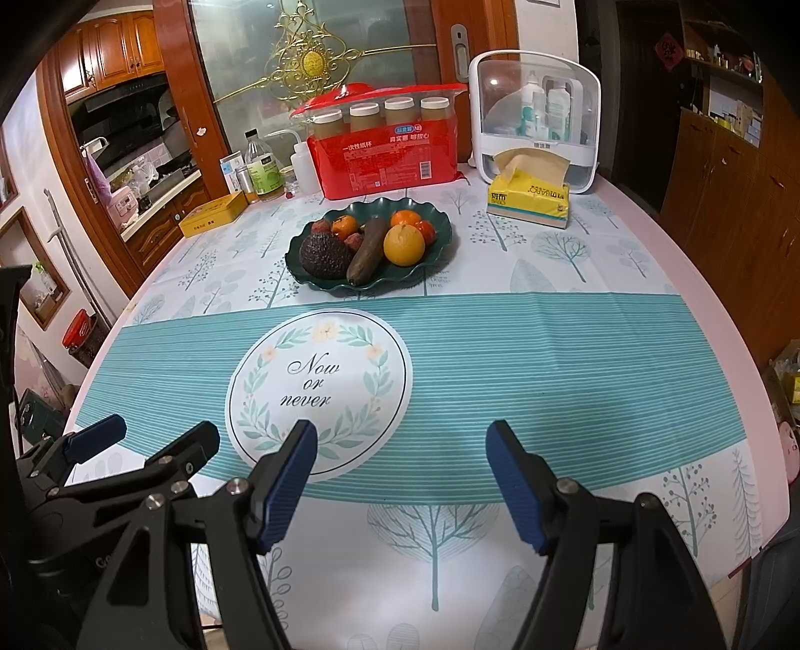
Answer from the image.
Held at the same distance in front of a wrist camera, which would block less of the view, the yellow fruit @ x=404, y=242 or the yellow tissue pack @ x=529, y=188?
Answer: The yellow fruit
If each were laid down on its own shelf, which would need the longer shelf, the yellow tissue pack or the yellow fruit @ x=404, y=242?
Answer: The yellow tissue pack
After turning the image a quarter turn counterclockwise, would the yellow tissue pack sit above or below the yellow fruit @ x=404, y=242?
Answer: Above
Using only one horizontal arrow key, which one, left or right, walks a crosshair from the yellow tissue pack onto the yellow fruit @ x=404, y=242?
Answer: Left
